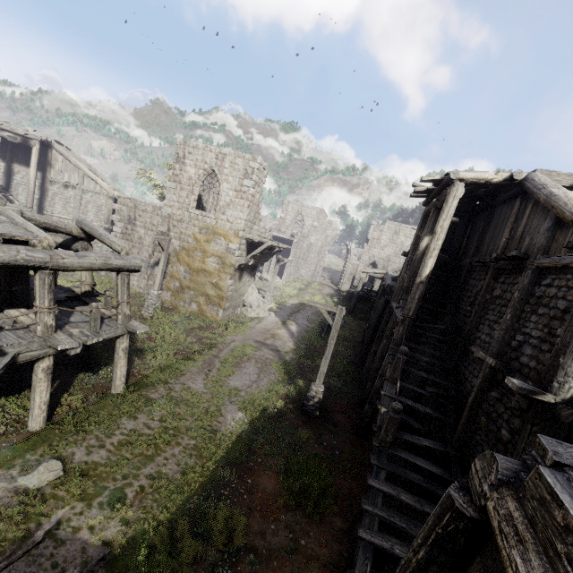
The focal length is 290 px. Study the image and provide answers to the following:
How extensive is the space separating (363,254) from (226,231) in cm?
2624

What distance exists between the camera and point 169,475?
7.61m

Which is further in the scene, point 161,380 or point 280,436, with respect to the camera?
point 161,380

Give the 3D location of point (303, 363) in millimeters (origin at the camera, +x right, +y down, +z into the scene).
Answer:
(1026, 4500, 16844)

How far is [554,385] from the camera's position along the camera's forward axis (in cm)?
534

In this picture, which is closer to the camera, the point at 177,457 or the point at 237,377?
the point at 177,457

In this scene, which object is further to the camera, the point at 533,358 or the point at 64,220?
the point at 64,220

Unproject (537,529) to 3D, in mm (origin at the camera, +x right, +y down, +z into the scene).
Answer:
(1960, 1897, 2236)

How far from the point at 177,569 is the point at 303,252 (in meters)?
38.5

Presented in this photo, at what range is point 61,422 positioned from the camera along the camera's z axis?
873 cm

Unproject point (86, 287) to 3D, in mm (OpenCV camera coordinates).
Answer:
(-7672, 51, 10984)

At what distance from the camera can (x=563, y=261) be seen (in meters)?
6.38

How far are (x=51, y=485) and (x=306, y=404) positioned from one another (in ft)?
27.3

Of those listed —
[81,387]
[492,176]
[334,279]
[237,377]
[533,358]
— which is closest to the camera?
[533,358]

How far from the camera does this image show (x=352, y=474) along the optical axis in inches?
372

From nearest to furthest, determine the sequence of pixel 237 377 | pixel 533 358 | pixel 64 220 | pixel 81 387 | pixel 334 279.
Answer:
pixel 533 358 → pixel 81 387 → pixel 237 377 → pixel 64 220 → pixel 334 279

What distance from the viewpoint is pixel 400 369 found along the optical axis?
910cm

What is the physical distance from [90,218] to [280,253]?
24260 millimetres

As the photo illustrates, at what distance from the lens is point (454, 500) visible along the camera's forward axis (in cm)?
306

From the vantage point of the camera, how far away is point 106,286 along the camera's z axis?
72.0ft

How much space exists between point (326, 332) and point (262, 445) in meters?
14.3

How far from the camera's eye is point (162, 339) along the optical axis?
1539cm

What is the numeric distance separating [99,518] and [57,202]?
27.5m
